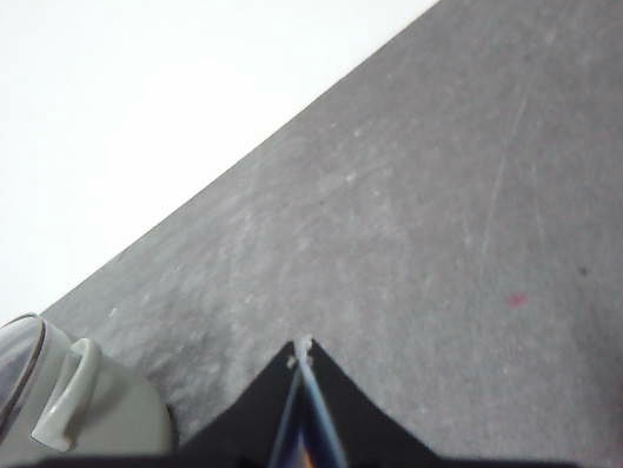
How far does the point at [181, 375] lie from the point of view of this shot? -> Maybe 49.2 centimetres.
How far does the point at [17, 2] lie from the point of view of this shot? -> Maybe 70.8 centimetres.
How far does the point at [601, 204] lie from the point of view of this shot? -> Maybe 30.7 centimetres.
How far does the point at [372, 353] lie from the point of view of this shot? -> Maybe 34.6 centimetres.
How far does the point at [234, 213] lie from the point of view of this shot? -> Maybe 68.0 centimetres.
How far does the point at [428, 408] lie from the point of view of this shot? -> Maybe 29.0 centimetres.
